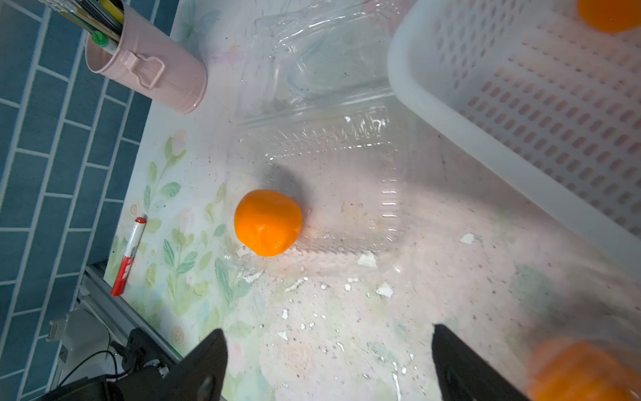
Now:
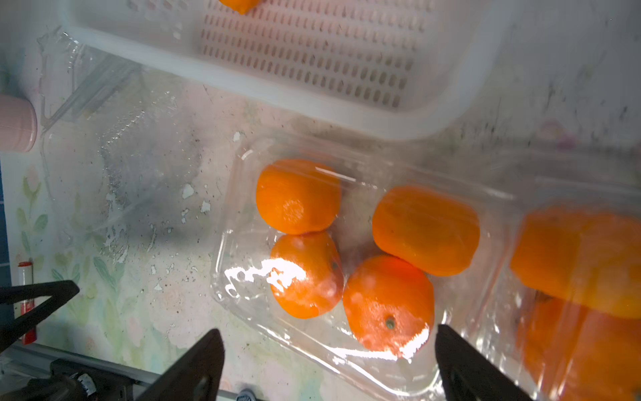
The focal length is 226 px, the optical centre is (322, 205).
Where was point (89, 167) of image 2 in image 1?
[247, 164]
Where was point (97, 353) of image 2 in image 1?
[183, 350]
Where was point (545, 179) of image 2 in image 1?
out of view
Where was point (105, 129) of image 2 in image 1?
[283, 136]
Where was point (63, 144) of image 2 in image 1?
[226, 125]
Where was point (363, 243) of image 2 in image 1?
out of view
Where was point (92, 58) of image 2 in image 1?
[296, 58]
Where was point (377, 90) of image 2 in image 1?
out of view
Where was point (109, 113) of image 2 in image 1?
[294, 122]
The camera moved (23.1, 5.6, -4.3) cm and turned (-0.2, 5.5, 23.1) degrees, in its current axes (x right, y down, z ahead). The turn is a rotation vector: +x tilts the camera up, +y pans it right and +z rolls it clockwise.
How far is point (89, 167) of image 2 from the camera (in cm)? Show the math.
Match in image 1: (247, 164)
Lens distortion: small
Corrected for the turn = (247, 164) rotated by (0.2, -5.5, -23.1) degrees = (212, 200)
Disparity in x = 212 − 89 = 123 px
Pixels from centre = 212 − 322 = -110 px
Depth = (focal length × move right − pixels from centre × move ahead) / disparity = (226 × 23.1 − (-110) × (-4.3)) / 123 = (5220.6 − 473) / 123 = 4747.6 / 123 = 38.6 cm
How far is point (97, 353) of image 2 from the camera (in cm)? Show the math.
Match in image 1: (183, 350)
Lens distortion: small, but non-square pixels can throw off triangulation
Depth by eye ≈ 38.0 cm
